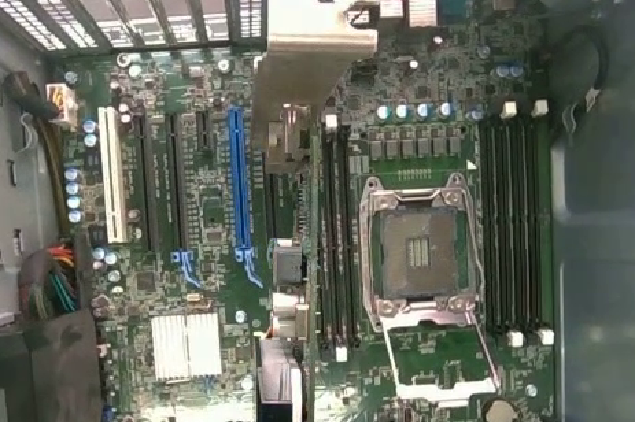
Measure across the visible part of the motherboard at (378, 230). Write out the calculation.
Physical size ≈ 30.5 cm
Edges: (90, 248), (549, 220)
Size in the image = √((549 - 90)² + (248 - 220)²) = 460 px
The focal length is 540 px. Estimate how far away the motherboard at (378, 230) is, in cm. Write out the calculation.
Depth = focal length × physical size / size in the image = 540 × 30.5 / 460 = 35.8 cm
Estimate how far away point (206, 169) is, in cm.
35.6
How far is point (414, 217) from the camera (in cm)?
35.7
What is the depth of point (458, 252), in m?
0.359
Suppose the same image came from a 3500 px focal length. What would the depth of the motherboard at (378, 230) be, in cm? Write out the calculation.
Depth = focal length × physical size / size in the image = 3500 × 30.5 / 460 = 232.1 cm
